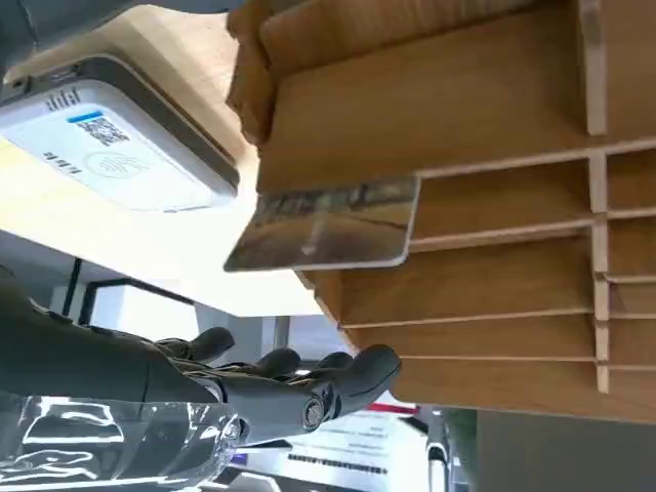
Judging by eye, the card @ (326, 223) is 5.0 in from the camera.
Judging by eye, the spot at (636, 108) is 4.3 in from the camera.
Judging by eye, the spot at (299, 156) is 5.8 in from the camera.
Judging by eye, the spot at (176, 137) is 8.7 in from the camera.
Judging by eye, the spot at (285, 120) is 6.1 in from the camera.
